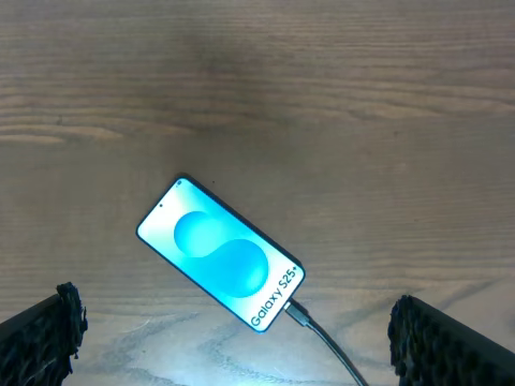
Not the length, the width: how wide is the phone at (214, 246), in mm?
76 mm
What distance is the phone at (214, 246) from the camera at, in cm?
33.4 cm
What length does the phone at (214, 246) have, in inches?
6.1 in
